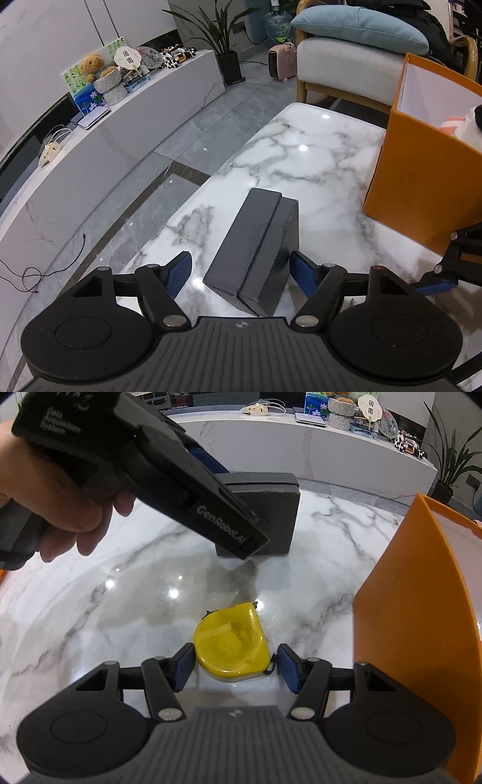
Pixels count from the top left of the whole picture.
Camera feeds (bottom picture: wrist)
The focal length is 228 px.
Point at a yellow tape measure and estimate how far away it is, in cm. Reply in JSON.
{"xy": [231, 642], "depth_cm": 13.0}
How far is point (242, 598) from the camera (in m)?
0.19
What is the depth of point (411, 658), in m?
0.09
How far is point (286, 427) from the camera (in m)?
0.80
